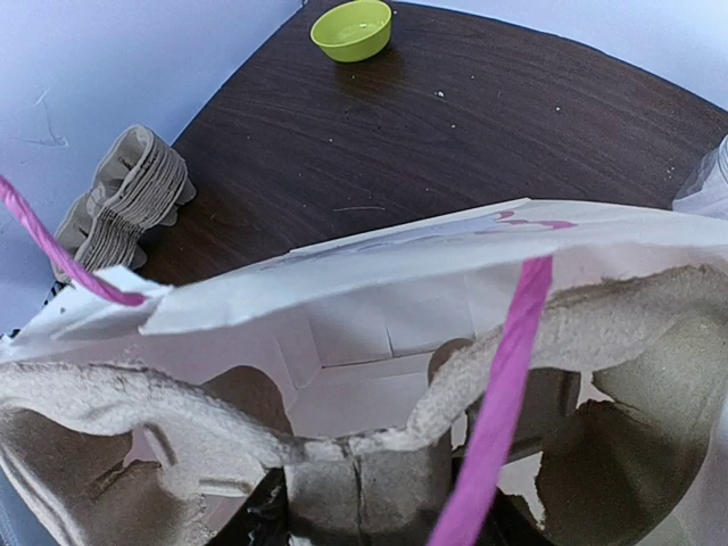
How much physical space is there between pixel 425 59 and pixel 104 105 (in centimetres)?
48.1

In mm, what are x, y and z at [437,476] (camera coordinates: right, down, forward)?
(13, 40, 68)

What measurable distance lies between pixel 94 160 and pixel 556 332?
659mm

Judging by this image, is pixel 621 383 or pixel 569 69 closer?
pixel 621 383

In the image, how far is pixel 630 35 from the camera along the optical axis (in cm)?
34.1

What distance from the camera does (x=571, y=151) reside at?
1.146ft

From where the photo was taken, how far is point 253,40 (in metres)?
0.58

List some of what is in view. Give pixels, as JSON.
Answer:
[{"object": "bag", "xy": [375, 341]}]

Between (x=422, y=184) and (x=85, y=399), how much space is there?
361mm

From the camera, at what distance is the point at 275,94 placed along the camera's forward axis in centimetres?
50.4

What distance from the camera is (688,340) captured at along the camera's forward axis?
71 mm

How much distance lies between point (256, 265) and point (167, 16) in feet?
1.45

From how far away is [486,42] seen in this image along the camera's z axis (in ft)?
1.43

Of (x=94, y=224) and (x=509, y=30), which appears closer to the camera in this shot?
(x=94, y=224)

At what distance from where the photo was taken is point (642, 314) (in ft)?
0.21

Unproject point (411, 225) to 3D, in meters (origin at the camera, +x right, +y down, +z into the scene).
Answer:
(0.040, -0.042, 0.366)

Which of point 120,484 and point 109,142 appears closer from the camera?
point 120,484

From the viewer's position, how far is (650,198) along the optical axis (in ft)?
1.01
